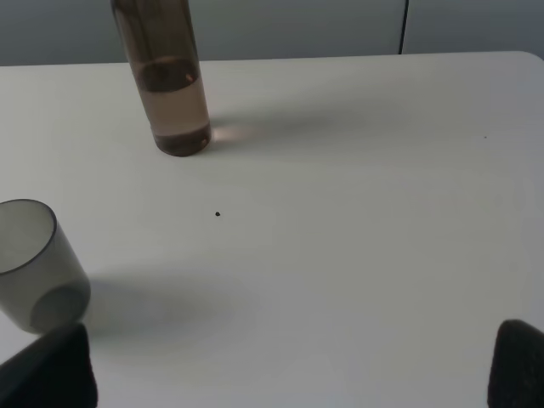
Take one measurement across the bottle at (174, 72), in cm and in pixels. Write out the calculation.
Real size ≈ 6.2 cm
Endpoints: (135, 80), (199, 68)
Size in the image = √((199 − 135)² + (80 − 68)²) = 65 px
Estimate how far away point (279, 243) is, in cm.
46.6
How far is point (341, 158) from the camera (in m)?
0.546
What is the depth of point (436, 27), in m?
0.750
